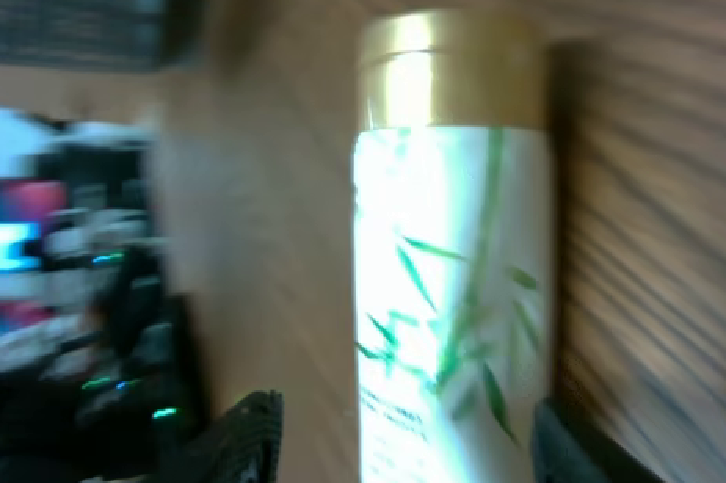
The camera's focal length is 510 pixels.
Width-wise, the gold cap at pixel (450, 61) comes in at 1.0 inches.
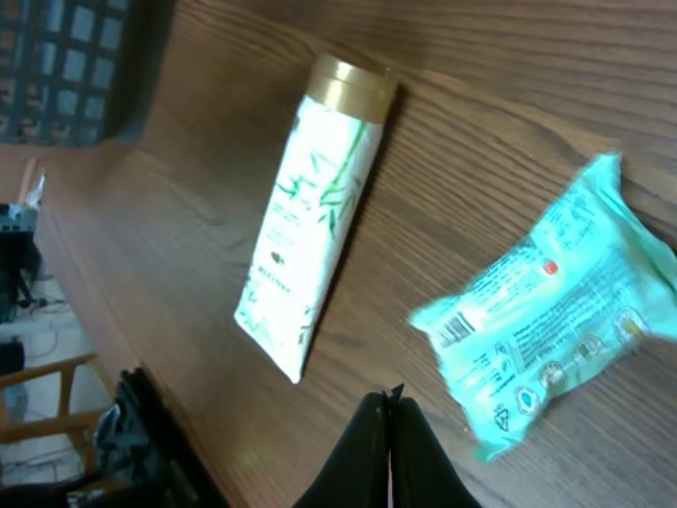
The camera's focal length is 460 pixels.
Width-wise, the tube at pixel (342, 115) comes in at 2.1 inches.
